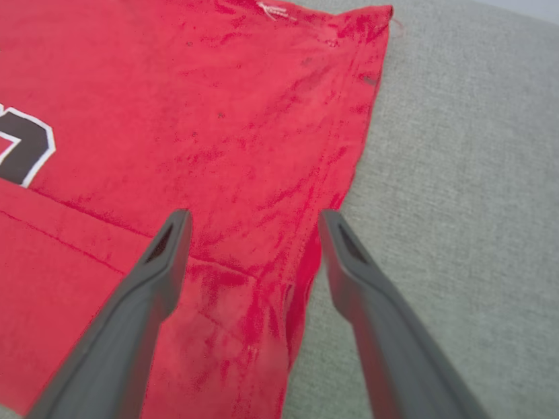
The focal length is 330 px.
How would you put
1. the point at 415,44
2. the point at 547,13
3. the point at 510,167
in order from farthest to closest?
the point at 547,13
the point at 415,44
the point at 510,167

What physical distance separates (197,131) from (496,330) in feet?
0.541

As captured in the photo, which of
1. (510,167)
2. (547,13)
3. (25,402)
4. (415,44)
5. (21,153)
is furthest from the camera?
(547,13)

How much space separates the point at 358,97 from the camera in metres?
0.183

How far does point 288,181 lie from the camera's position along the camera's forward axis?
15.9 cm

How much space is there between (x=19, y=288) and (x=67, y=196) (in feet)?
0.146

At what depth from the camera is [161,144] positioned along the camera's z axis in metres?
0.161

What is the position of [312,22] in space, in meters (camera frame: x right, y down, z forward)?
(0.021, -0.120, 0.208)

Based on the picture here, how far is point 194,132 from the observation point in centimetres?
16.6

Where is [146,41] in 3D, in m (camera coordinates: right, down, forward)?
(-0.082, -0.103, 0.190)

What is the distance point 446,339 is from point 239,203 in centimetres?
10.5

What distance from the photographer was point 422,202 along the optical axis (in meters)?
0.167

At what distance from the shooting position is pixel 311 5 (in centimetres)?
22.6

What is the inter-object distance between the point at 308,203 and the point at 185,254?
74 mm

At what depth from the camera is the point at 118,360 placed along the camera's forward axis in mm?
60

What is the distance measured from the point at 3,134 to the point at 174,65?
99 mm

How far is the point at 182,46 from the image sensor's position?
192mm

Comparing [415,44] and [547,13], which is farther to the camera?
[547,13]

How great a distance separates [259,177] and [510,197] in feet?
0.423

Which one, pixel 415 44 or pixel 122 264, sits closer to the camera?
pixel 122 264

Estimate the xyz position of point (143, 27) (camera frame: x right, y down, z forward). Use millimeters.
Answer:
(-86, -115, 195)

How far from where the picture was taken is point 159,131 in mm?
163

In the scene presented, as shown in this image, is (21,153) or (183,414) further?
(21,153)
